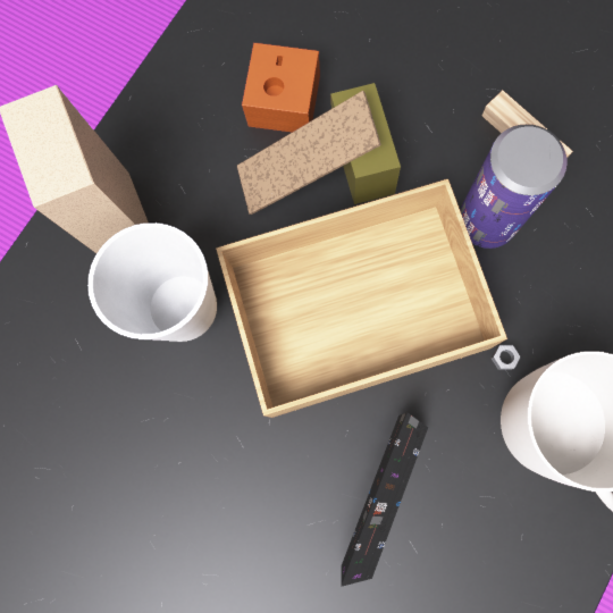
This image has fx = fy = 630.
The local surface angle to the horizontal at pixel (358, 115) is 33 degrees.
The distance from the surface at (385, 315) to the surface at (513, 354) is 11 centimeters.
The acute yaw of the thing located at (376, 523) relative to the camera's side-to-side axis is 67 degrees.
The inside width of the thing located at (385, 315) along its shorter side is 13 centimeters.
